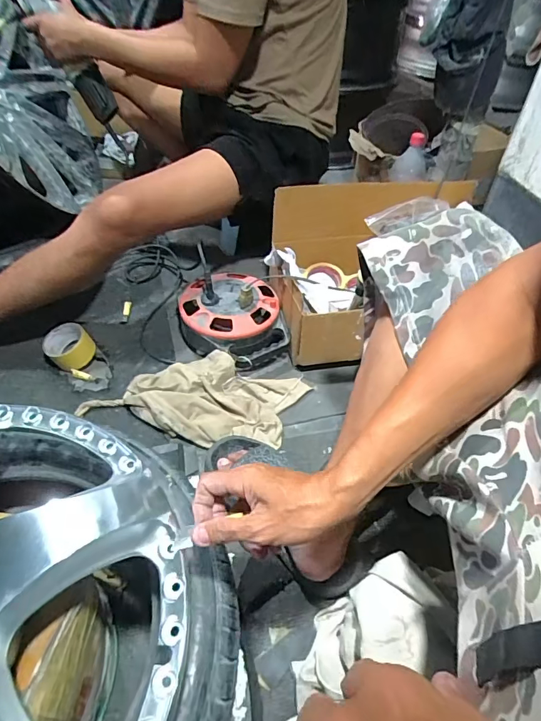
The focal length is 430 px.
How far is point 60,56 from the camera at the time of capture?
2.922 ft

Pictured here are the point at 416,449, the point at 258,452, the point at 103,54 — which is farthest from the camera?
the point at 103,54

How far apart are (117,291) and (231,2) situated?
61.4 cm

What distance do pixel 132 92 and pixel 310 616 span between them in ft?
3.672

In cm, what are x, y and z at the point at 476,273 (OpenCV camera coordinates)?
(21.1, -9.0, 44.4)

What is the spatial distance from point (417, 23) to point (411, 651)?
2.491 m

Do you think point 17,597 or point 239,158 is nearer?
point 17,597

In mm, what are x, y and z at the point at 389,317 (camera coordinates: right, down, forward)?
(144, -52, 527)

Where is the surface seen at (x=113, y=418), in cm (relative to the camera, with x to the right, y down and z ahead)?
(-28.0, 10.3, 77.1)

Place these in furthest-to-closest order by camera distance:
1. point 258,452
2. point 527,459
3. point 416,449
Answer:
point 258,452 > point 416,449 > point 527,459

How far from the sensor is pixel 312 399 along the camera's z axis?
2.748ft

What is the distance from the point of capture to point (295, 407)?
2.693 feet

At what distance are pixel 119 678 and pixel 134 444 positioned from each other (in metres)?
0.273

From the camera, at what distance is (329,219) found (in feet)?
3.182

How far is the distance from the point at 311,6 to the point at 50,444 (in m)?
0.878

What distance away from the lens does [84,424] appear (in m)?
0.473

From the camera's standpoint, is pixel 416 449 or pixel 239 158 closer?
pixel 416 449

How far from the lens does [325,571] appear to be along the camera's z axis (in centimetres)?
57.2

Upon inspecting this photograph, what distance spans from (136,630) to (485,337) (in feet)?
1.768

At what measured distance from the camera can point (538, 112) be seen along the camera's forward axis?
2.525 feet

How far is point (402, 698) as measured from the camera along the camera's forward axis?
0.144 m

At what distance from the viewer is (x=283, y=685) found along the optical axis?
52.4 centimetres

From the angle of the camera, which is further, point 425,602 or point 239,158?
point 239,158
